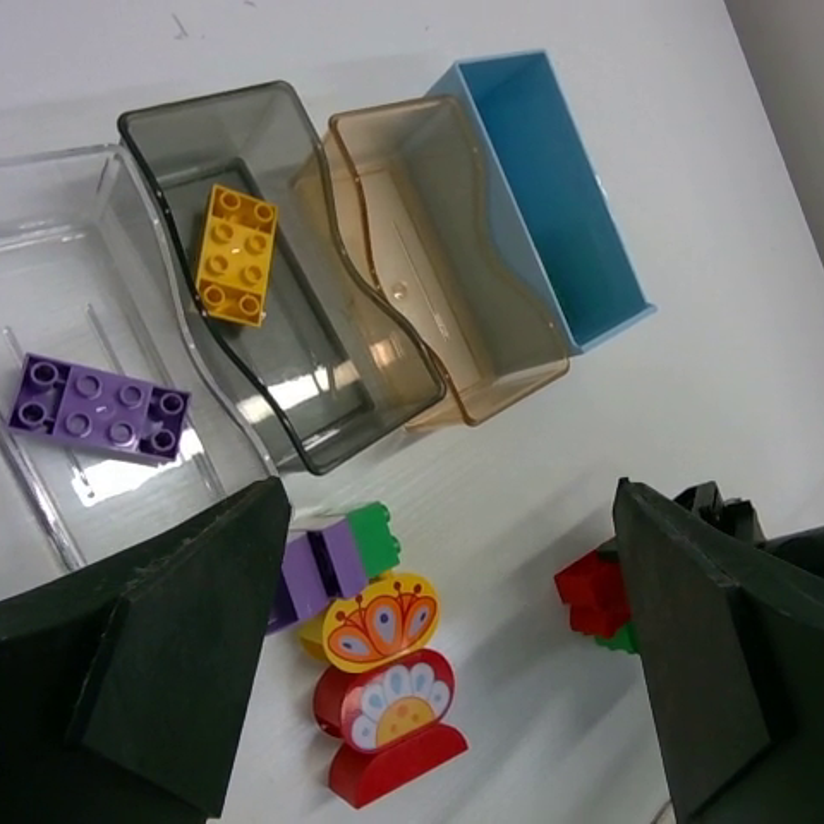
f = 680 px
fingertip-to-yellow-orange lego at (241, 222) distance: 234 millimetres
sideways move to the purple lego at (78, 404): Left by 153 millimetres
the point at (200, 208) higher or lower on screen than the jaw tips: Higher
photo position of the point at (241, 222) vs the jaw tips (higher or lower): Higher
